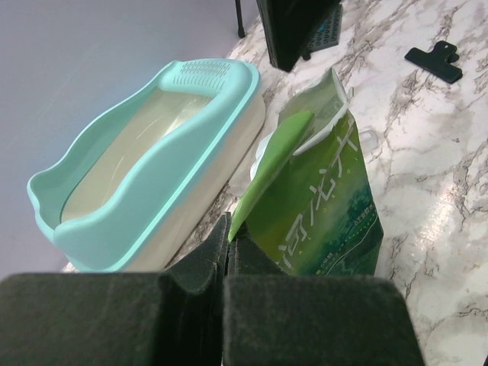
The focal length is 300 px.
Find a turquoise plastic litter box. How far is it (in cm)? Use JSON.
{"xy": [141, 174], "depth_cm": 42.9}
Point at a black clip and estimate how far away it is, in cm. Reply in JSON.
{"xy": [436, 61], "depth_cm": 44.8}
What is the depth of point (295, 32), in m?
0.189
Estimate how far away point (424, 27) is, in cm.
50.8
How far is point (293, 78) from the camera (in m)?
0.617
